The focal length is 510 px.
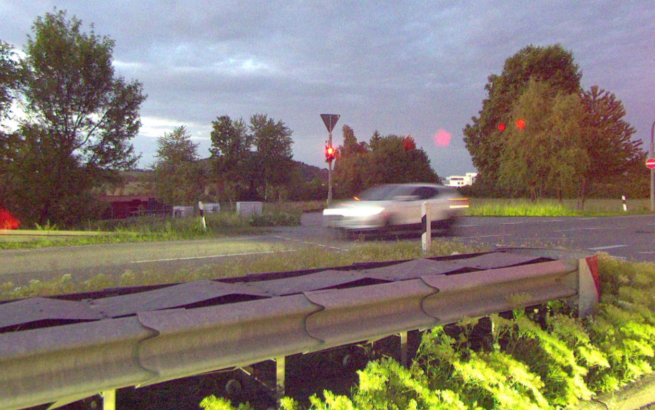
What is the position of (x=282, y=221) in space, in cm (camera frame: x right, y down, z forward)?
(-181, 64, 2034)

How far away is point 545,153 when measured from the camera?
37.1 metres

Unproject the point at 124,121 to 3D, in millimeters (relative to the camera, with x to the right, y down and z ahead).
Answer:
(-7347, -2890, 17739)

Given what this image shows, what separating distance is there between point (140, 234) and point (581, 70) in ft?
122

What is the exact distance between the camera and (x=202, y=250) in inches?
479

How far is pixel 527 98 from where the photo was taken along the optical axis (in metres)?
35.5

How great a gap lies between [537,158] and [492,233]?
2208 centimetres

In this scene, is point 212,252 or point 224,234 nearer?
point 212,252

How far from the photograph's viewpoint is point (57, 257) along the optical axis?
10.6 meters

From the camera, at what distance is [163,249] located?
12.0 metres

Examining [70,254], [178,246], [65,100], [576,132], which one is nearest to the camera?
[70,254]

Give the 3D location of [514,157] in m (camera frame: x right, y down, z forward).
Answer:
(12.23, -3.06, 35.75)

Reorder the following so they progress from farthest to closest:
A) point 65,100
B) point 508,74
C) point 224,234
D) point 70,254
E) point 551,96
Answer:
point 508,74, point 551,96, point 65,100, point 224,234, point 70,254

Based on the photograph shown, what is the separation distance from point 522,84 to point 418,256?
38.2 metres

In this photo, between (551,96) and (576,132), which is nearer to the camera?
(576,132)

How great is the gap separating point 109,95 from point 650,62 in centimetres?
1525

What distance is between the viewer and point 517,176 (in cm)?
3571

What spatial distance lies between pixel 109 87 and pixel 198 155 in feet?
190

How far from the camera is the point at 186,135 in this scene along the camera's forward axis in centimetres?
7242

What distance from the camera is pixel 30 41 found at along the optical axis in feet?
48.8

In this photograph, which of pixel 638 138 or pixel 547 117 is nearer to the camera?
pixel 547 117

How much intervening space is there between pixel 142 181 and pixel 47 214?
5587cm

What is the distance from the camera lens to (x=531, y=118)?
3627 cm
